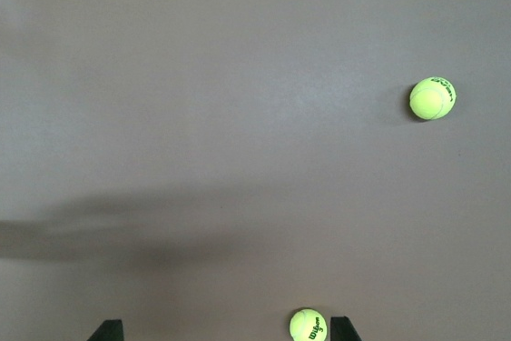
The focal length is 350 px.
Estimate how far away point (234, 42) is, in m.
0.596
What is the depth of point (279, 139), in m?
0.623
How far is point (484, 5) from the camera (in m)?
0.568
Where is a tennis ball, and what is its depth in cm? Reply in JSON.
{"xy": [433, 97], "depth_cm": 54.7}
